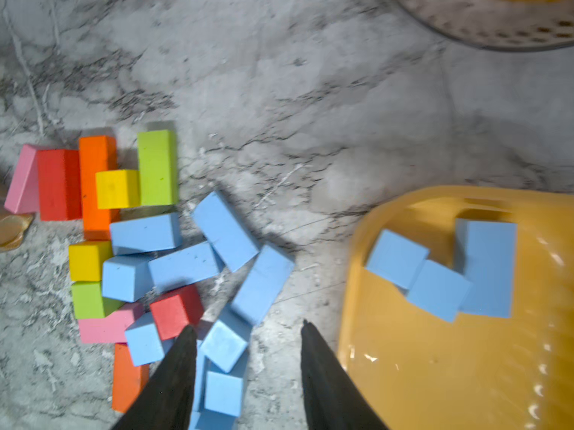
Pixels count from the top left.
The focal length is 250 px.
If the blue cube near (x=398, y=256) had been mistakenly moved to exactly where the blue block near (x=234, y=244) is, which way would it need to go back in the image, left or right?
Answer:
Right.
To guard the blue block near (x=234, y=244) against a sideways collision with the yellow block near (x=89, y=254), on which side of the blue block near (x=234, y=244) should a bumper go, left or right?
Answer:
Left.
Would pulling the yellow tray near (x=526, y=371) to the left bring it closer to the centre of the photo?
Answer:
Yes.
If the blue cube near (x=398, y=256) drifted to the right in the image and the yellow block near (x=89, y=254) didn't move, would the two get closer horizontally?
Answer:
No.
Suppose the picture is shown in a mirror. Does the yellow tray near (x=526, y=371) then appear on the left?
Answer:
Yes.
